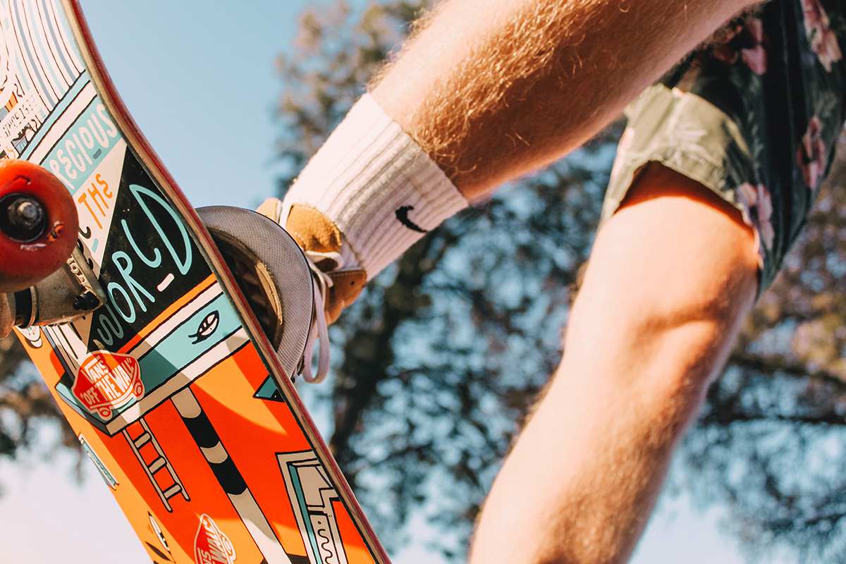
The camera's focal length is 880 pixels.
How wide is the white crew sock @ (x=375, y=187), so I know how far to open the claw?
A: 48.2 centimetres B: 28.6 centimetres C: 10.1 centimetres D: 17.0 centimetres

C

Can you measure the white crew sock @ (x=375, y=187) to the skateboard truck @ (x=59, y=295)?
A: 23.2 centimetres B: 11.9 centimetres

A

